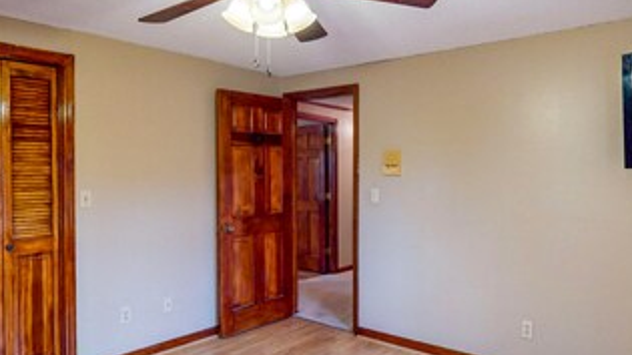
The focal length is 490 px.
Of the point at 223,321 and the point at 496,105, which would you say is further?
the point at 223,321

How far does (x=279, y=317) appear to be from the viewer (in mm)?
4421

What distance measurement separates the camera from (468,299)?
10.8ft

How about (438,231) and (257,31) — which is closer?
(257,31)

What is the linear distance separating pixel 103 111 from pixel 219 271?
4.84 ft

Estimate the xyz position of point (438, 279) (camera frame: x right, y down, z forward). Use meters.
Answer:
(0.91, 0.75, 3.48)

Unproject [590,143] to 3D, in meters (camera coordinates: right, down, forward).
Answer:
(1.64, -0.20, 2.72)

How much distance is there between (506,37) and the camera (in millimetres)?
3026

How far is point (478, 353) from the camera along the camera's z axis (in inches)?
128

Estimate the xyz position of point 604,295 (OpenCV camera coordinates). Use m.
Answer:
(1.70, 0.69, 2.68)

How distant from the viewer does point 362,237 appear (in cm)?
397

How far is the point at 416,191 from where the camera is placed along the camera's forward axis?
361 centimetres

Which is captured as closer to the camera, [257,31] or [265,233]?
[257,31]

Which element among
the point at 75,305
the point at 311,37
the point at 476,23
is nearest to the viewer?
the point at 311,37

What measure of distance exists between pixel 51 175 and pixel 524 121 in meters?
3.00

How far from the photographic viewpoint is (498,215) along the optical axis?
124 inches

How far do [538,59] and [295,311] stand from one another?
9.98ft

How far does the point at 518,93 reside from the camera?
3.03m

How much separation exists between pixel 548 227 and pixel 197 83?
2781 millimetres

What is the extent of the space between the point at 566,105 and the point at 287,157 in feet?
7.95

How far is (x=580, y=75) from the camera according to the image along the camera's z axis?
108 inches

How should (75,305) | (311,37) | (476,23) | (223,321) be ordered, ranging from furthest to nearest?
(223,321), (75,305), (476,23), (311,37)

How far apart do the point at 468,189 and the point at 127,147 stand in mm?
2392
